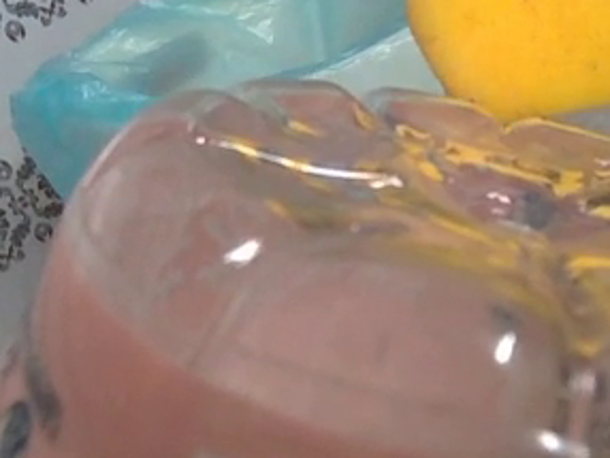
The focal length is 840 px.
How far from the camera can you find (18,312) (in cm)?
64.0

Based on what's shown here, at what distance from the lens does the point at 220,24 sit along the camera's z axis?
1.893ft

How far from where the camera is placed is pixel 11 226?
62.8cm

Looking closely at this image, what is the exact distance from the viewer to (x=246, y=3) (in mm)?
576

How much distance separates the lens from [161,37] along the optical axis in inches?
21.89

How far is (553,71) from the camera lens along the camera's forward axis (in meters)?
0.081

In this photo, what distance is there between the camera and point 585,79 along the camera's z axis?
3.22 inches

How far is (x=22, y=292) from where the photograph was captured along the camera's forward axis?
0.642m

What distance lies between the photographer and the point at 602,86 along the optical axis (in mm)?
82
